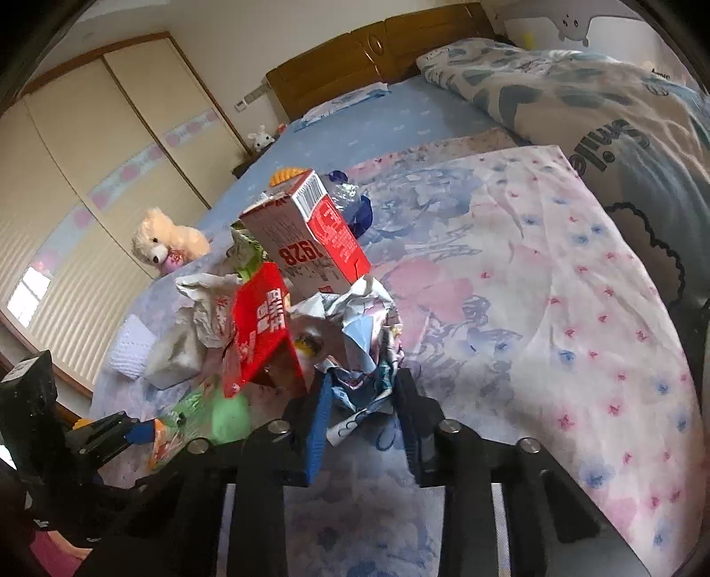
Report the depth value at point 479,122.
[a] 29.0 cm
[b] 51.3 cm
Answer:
b
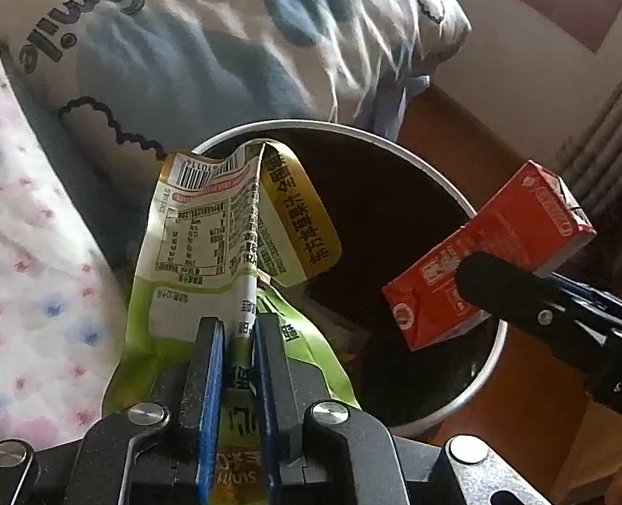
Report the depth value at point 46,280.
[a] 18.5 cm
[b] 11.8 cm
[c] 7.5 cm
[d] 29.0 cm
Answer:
a
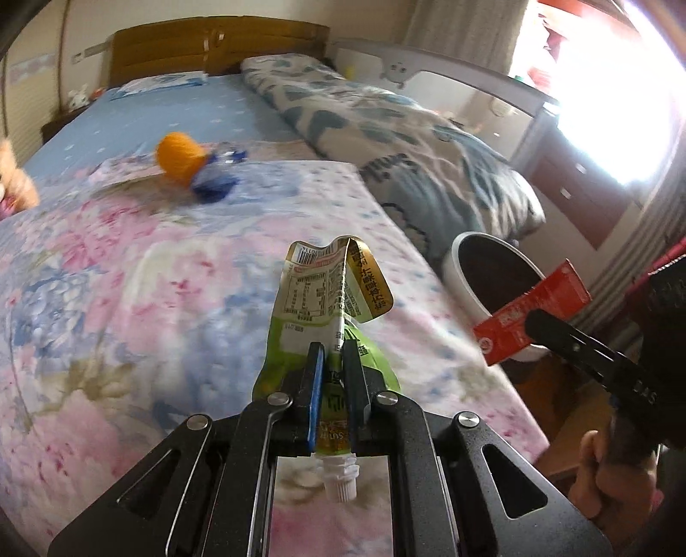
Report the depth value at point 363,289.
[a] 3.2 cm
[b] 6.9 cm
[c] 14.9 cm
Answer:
c
